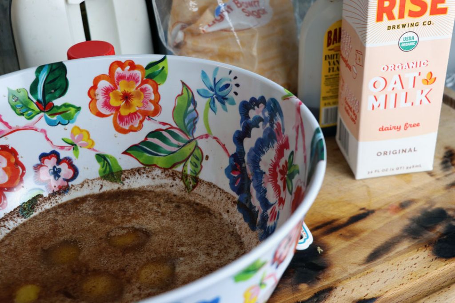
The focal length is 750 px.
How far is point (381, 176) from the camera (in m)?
0.728
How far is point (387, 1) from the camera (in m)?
0.639
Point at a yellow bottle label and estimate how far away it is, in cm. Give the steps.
Position in the image: (329, 75)
Edges: (327, 126), (334, 22)
Span in the image = sqrt((334 - 327)^2 + (126 - 22)^2) = 104 px
True span: about 10.5 cm
Distance = focal length * true span / span in the image = 750 * 10.5 / 104 = 75.7 cm
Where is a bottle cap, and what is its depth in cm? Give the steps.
Position in the image: (90, 49)
Edges: (66, 52), (113, 47)
Span in the image = sqrt((113 - 66)^2 + (52 - 47)^2) = 47 px
True span: about 4.3 cm
Distance = focal length * true span / span in the image = 750 * 4.3 / 47 = 68.6 cm
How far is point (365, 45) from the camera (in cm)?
66.0
